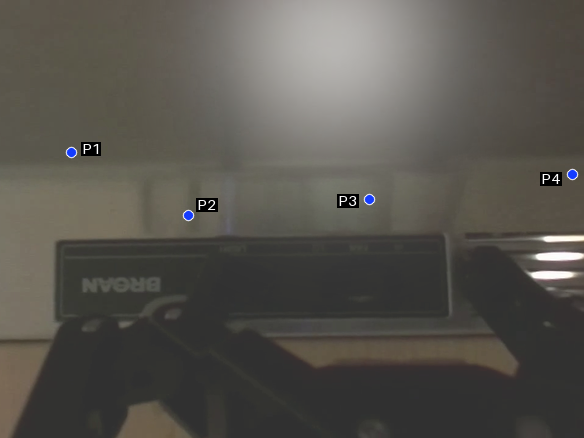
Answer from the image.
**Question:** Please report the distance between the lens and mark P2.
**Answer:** 16.3 centimeters.

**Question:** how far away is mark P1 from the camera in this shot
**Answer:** 16.0 centimeters.

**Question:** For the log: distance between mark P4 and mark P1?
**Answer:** 18.3 centimeters.

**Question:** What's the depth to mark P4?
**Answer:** 16.9 centimeters.

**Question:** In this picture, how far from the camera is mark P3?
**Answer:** 16.6 centimeters.

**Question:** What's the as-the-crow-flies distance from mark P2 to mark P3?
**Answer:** 6.7 centimeters.

